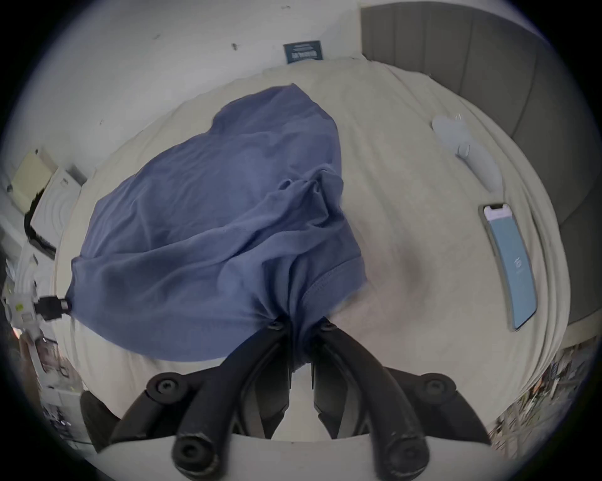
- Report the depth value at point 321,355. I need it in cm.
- 7.3cm
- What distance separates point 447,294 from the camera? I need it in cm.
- 10.8cm
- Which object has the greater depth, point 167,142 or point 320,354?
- Point 167,142
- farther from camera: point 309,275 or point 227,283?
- Point 227,283
